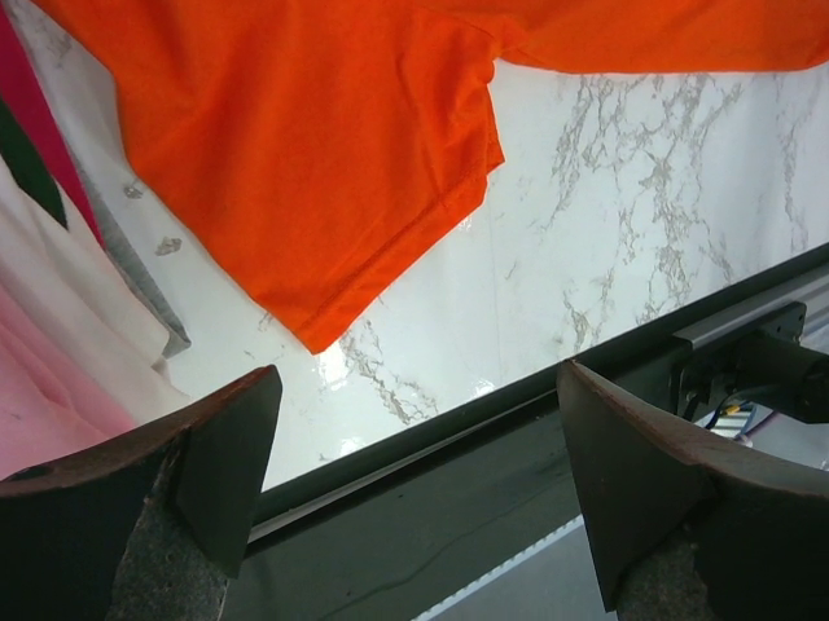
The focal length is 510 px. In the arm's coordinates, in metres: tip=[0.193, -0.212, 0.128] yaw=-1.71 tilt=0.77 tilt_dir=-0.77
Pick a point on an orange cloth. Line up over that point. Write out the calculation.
Orange cloth: at (315, 135)
Where the gripper would land: (299, 293)
Gap right in the picture ≈ 0.011 m
Gap up in the picture ≈ 0.072 m
Picture right, in the arm's axes = (cos(yaw), sin(yaw)) = (cos(-1.71), sin(-1.71)) = (-0.139, -0.990)
Picture up, in the arm's axes = (-sin(yaw), cos(yaw)) = (0.990, -0.139)
Move = gap right × picture right + gap up × picture up = 0.011 × (-0.139, -0.990) + 0.072 × (0.990, -0.139) = (0.070, -0.021) m
Target = tip + move = (0.193, -0.212) + (0.070, -0.021) = (0.263, -0.233) m
Length of the move = √(0.070² + (-0.021)²) = 0.073 m
Lined up before moving (within 0.02 m)? 0.073 ≥ 0.02, so no
